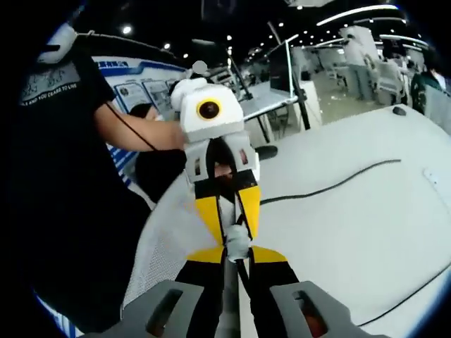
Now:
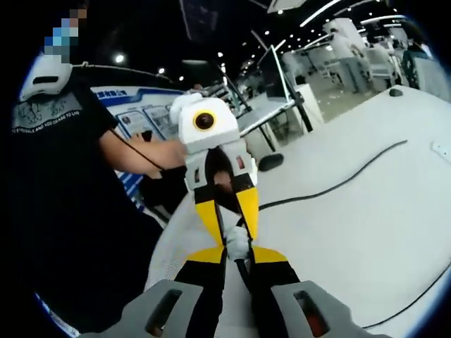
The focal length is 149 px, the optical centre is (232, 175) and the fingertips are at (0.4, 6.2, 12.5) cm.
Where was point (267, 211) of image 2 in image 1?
[263, 208]
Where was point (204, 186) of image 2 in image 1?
[204, 180]
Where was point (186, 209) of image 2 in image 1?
[177, 191]
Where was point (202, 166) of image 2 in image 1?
[203, 157]
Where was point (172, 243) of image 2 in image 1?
[161, 227]
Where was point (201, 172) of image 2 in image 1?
[202, 163]
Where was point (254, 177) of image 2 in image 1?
[256, 174]
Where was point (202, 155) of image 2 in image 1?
[203, 145]
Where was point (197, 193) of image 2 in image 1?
[197, 187]
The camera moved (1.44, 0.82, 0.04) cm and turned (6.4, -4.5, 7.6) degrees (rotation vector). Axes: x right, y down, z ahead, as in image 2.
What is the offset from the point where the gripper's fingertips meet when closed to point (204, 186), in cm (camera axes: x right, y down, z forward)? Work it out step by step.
In image 1: (204, 180)
Lens distortion: small
Without the rotation = (204, 180) rotated by (-6.4, 4.5, -7.6) degrees = (218, 200)
Disparity in x = 218 − 204 = 14 px
Pixels from centre = 218 − 232 = -14 px
Depth = (focal length × move right − pixels from centre × move ahead) / disparity = (149 × 1.44 − (-14) × 0.04) / 14 = (214.56 − (-0.56)) / 14 = 215.12 / 14 = 15.4 cm
Right of the camera = (x − centre x) × depth / focal length = (204 − 232) × 15.4 / 149 = -2.9 cm
Down from the camera = (y − centre y) × depth / focal length = (186 − 175) × 15.4 / 149 = 1.1 cm
Offset = (right, down, depth) − fingertips = (-2.9, 1.1, 15.4) − (0.4, 6.2, 12.5) = (-3.3, -5.1, 2.9) cm
Would the fingertips close on that exact spot? no
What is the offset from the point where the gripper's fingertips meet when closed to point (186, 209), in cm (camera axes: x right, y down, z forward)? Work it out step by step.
In image 1: (177, 191)
Lens distortion: small
Without the rotation = (177, 191) rotated by (-6.4, 4.5, -7.6) degrees = (193, 214)
Disparity in x = 193 − 186 = 7 px, too small to triangulate
Estimated depth ≈ 30.7 cm
Right of the camera ≈ -9.9 cm
Down from the camera ≈ 7.5 cm
Offset = (right, down, depth) − fingertips = (-9.9, 7.5, 30.7) − (0.4, 6.2, 12.5) = (-10.3, 1.3, 18.2) cm
Would the fingertips close on that exact spot? no
